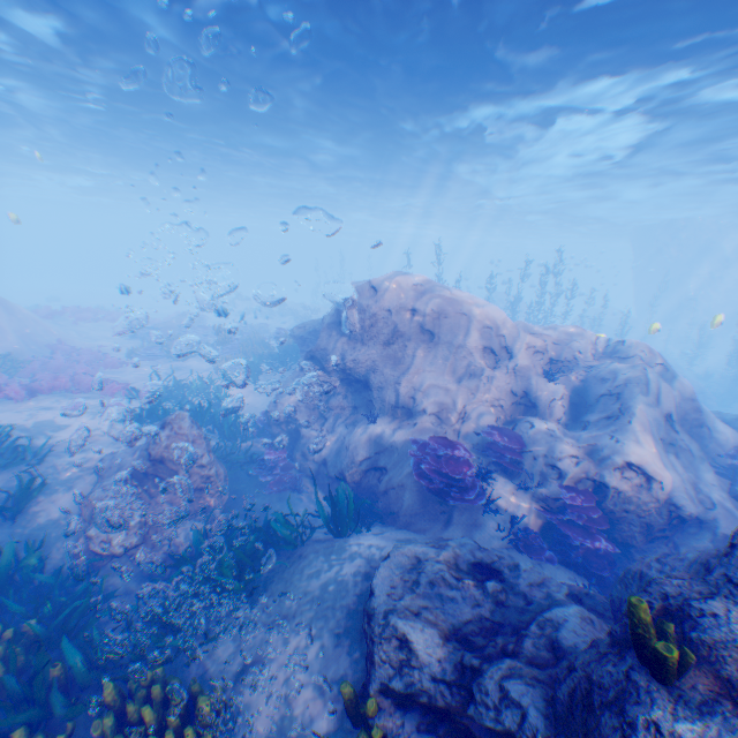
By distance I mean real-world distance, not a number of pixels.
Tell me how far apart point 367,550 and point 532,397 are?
6.13 meters

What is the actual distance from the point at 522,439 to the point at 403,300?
508 cm

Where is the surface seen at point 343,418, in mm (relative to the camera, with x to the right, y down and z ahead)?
(-800, 1511, 11375)

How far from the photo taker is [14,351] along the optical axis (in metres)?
17.9

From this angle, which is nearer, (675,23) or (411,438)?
(411,438)

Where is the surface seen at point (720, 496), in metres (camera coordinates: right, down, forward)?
(8.04, 2.92, 8.45)

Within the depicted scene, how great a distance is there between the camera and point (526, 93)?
1426 cm

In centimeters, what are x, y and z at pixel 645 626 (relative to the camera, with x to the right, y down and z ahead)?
(228, 212, 304)

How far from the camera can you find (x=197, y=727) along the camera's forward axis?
4246 mm

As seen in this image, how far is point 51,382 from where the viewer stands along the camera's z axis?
14.1 m

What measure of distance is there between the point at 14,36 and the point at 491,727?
22119 millimetres

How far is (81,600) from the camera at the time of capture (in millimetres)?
5652

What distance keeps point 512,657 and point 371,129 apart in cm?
2147

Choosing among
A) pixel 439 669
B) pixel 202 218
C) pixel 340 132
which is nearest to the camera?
pixel 439 669

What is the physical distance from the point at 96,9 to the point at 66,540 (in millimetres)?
14888

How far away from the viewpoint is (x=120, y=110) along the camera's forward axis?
61.2 feet

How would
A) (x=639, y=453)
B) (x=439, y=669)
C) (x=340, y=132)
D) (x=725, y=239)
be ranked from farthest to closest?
(x=725, y=239) > (x=340, y=132) > (x=639, y=453) > (x=439, y=669)

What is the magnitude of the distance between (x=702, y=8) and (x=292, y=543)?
1632cm

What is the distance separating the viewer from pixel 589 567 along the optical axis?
679cm

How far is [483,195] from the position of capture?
3184cm

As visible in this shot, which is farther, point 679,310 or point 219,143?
point 679,310

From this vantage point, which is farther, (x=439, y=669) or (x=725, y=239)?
(x=725, y=239)

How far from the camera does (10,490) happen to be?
8250 millimetres
